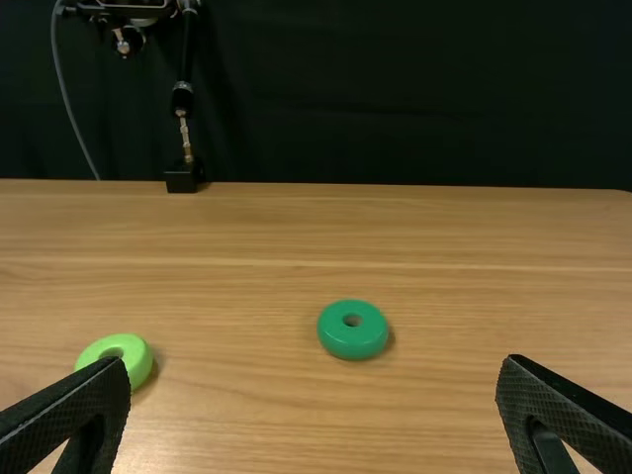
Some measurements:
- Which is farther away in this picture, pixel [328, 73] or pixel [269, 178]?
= pixel [269, 178]
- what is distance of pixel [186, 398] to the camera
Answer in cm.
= 27.4
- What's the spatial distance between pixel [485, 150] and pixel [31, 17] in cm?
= 80.0
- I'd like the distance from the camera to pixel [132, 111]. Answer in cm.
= 68.0
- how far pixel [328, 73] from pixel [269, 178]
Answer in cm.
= 22.1
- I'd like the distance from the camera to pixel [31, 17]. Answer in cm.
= 61.8
